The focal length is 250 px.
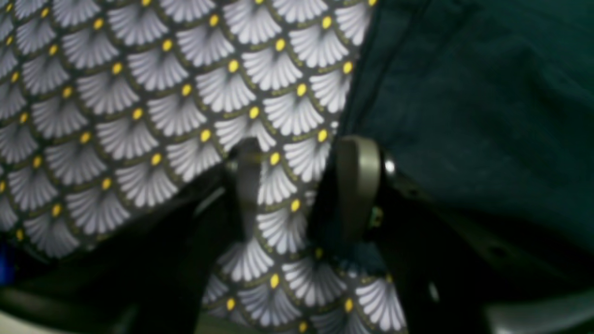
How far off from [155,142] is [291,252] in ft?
0.298

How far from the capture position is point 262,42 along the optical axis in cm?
13.6

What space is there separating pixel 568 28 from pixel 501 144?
0.079m

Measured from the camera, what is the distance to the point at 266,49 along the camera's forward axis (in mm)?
136

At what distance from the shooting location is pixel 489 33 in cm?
13.9

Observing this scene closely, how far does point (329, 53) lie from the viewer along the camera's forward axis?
5.40 inches

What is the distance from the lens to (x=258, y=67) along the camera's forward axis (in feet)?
0.444

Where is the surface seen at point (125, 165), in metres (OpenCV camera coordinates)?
(-0.092, -0.002, 0.130)

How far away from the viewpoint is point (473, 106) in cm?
13.8

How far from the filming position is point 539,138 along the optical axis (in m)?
0.137

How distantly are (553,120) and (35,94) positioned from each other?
0.281 metres

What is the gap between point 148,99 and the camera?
0.132 metres

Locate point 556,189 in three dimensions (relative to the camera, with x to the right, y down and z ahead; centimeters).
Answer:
(13.8, 1.1, 13.5)

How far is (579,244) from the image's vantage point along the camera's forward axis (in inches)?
5.05

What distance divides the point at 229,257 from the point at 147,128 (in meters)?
0.080

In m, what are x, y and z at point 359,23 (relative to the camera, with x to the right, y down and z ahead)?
(0.032, -0.080, 0.138)

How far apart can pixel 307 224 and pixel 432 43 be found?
120 mm

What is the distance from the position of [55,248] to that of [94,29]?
0.386 feet
